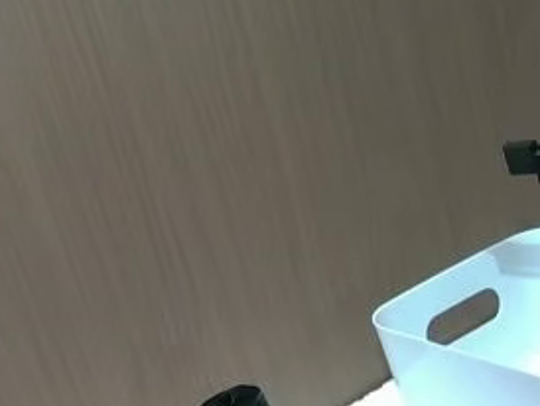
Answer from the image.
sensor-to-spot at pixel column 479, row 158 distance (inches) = 30.3
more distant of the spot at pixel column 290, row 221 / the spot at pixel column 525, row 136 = spot at pixel column 525, row 136
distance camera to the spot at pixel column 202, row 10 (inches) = 23.2
